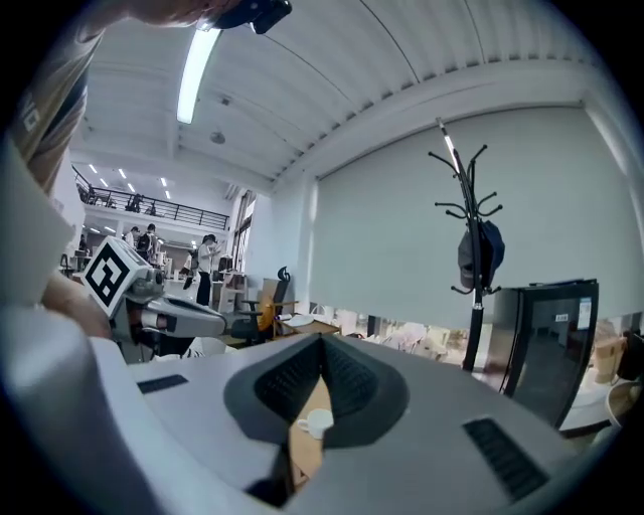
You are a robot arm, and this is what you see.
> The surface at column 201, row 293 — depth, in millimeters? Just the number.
2462
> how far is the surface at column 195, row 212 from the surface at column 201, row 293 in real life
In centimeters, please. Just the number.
583.3
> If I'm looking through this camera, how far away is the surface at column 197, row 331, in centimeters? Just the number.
14.1
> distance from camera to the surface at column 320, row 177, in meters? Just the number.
2.207
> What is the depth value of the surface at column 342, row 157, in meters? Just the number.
1.790
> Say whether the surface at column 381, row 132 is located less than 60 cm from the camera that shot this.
No.
